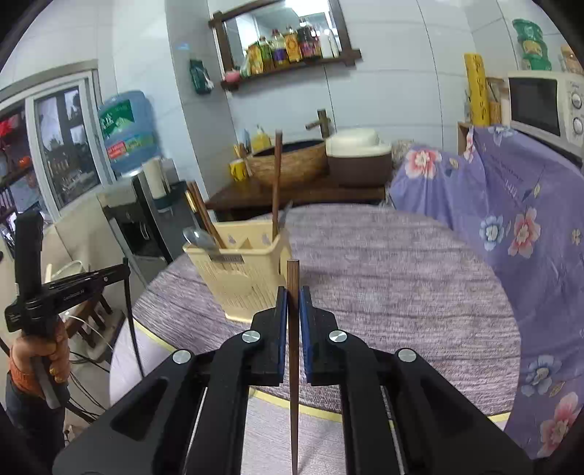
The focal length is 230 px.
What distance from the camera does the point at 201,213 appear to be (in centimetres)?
32.5

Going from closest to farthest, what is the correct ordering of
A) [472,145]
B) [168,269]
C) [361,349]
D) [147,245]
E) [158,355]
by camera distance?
[361,349] < [158,355] < [168,269] < [472,145] < [147,245]

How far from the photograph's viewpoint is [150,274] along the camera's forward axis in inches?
41.36

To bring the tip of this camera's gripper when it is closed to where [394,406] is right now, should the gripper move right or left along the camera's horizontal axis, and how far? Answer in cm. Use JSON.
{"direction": "right", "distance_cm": 3.0}

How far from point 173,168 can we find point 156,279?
0.689 metres

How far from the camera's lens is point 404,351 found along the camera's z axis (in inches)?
2.42

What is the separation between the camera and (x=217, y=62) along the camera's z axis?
967 mm

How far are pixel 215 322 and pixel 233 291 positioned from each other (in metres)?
0.102

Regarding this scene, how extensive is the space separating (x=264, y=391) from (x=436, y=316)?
26.6 centimetres

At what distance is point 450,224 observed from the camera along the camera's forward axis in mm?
609

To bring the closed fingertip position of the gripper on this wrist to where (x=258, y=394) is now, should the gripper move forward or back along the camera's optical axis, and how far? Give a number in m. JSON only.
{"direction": "forward", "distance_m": 0.108}

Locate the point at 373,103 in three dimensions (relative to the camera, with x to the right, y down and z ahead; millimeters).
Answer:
(406, -667, 940)

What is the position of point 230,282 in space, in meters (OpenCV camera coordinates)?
(-0.085, 0.064, 0.296)

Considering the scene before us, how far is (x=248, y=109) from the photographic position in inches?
44.16

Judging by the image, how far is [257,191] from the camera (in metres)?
0.942

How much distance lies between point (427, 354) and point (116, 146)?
1.213 meters

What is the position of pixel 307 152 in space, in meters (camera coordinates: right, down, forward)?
(0.054, -0.313, 0.801)

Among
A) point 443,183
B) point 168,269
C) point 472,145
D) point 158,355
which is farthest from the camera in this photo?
point 472,145

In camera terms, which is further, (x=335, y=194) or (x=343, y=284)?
(x=335, y=194)

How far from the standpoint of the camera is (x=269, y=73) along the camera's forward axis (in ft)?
3.010

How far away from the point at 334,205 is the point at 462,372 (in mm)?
544

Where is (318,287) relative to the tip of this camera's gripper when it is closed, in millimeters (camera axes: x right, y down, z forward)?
(44, 55, 262)

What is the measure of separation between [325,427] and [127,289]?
286 millimetres

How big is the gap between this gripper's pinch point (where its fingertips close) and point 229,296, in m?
0.226

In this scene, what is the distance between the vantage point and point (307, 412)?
20.7 centimetres

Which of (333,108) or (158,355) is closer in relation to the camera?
(158,355)
